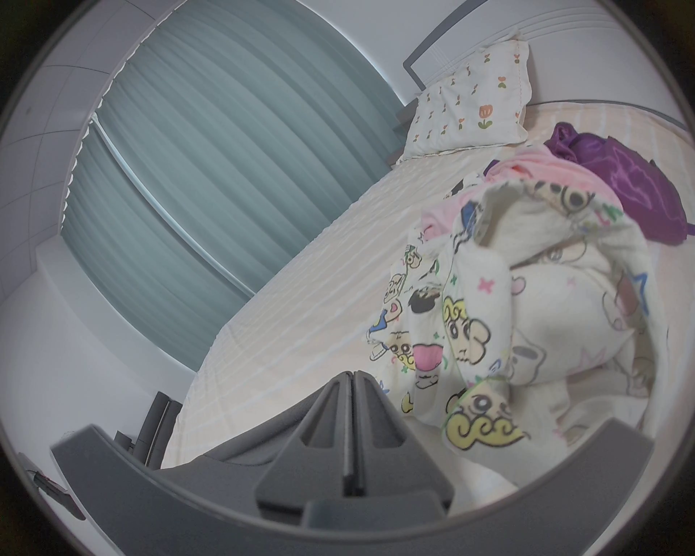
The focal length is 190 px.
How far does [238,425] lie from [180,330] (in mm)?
1948

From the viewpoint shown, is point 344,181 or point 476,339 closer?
point 476,339

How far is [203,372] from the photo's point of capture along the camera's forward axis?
2.540 ft

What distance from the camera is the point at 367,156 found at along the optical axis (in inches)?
45.20

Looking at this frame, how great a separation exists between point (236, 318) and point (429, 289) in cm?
119.5

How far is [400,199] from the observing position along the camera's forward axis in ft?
1.750

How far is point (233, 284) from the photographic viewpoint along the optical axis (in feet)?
4.560

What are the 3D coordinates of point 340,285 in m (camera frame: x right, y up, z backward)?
(-0.015, -0.015, -0.426)

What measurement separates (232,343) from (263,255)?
0.780 m

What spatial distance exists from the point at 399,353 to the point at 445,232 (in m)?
0.172

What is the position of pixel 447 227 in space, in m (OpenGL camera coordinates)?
(0.138, 0.069, -0.233)

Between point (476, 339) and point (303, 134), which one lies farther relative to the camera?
point (303, 134)

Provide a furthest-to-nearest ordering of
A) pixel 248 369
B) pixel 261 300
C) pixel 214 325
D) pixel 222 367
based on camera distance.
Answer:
pixel 214 325, pixel 261 300, pixel 222 367, pixel 248 369

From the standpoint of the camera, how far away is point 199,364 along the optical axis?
5.778 ft

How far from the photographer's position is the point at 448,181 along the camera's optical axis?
16.10 inches

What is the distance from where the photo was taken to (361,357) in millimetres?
240

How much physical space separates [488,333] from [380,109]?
5.023ft

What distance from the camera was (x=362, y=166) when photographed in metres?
1.175

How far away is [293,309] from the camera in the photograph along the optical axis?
1.685 ft

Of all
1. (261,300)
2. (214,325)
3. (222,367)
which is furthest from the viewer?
(214,325)

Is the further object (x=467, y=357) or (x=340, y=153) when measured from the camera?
(x=340, y=153)

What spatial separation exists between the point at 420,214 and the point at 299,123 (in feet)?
3.695

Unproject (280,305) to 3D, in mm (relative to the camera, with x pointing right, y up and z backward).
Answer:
(-224, -92, -614)
